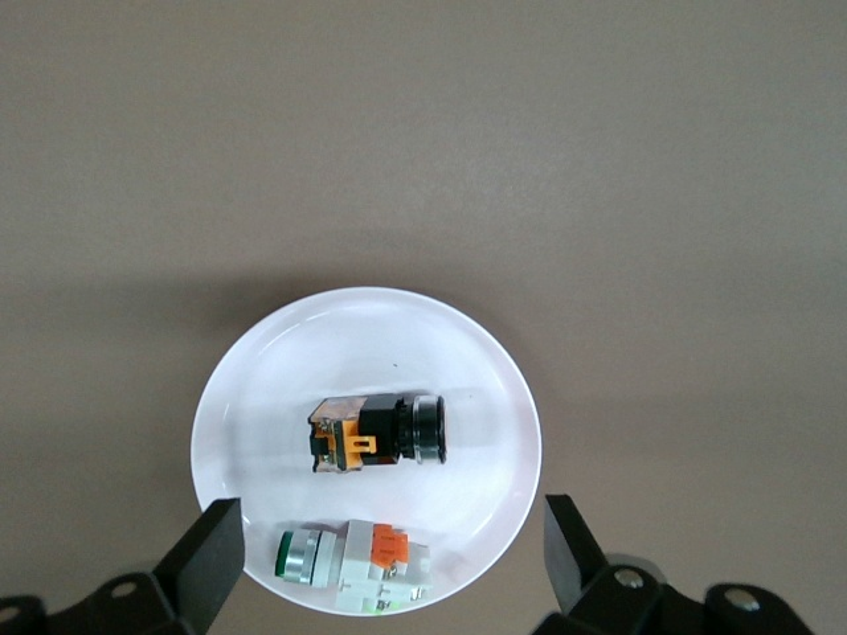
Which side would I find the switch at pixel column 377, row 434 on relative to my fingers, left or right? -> left
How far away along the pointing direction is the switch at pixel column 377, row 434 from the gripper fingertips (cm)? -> approximately 8.4 cm
